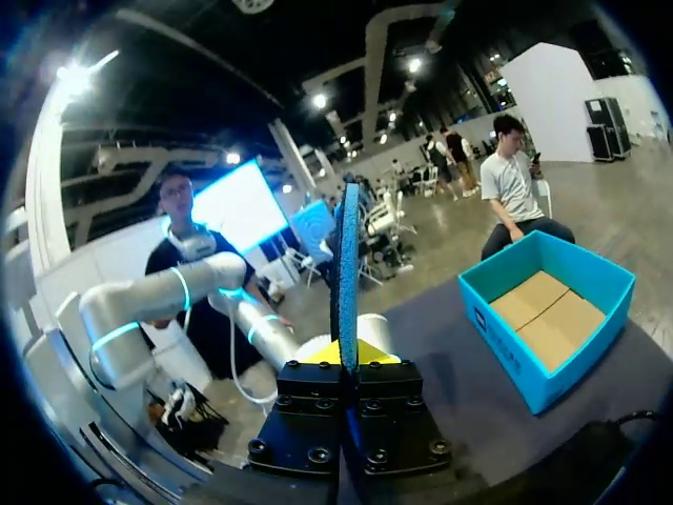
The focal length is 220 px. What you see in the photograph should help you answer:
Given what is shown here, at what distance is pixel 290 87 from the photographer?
4.053m

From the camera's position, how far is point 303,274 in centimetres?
471.2

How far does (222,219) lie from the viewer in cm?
155.6

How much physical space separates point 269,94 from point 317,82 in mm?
1213

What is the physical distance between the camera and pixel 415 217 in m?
4.748

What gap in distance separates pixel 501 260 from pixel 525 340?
0.228 m

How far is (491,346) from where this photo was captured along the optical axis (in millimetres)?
407

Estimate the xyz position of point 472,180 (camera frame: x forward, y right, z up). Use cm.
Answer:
(422.4, 272.9, 175.9)

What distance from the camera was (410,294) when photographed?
7.580 ft

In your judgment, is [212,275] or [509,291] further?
[509,291]

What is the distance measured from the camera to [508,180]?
1181 mm

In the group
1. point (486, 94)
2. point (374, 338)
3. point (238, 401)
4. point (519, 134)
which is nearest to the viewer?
point (374, 338)

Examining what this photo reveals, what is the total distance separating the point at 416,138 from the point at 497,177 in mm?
5414

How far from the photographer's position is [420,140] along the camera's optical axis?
18.546 ft

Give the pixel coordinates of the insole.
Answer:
(347,264)

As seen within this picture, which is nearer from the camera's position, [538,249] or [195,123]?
[538,249]

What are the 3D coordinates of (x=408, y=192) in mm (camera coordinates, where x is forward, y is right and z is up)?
(6201, 1696, 1972)

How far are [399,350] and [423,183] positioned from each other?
6.182 m
